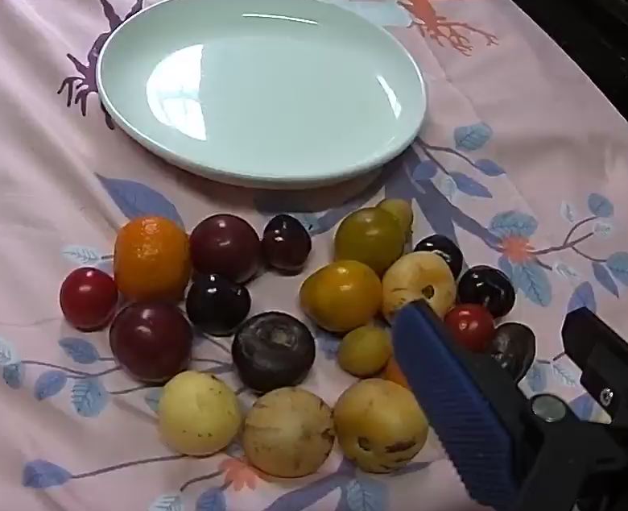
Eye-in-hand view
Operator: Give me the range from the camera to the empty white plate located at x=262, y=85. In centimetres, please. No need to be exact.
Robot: Approx. 38 cm
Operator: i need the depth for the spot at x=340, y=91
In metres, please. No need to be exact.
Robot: Approx. 0.39 m
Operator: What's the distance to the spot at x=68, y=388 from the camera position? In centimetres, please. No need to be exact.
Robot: Approx. 22 cm
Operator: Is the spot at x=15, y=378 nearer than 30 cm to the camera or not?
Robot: Yes
